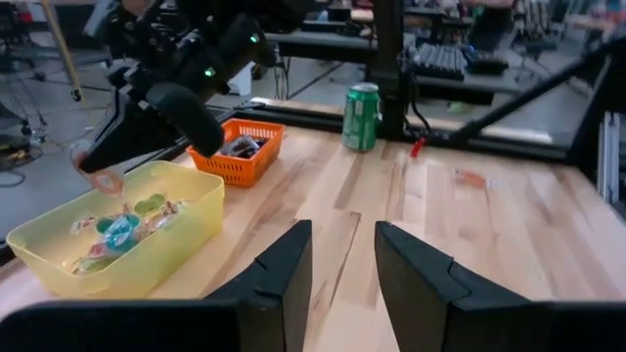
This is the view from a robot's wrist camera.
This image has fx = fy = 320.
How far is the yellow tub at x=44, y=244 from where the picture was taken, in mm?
326 millimetres or so.
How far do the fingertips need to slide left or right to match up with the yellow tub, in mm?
I'd say 293 millimetres left.
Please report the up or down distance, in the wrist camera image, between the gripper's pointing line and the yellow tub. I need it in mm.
Looks like 120 millimetres down.
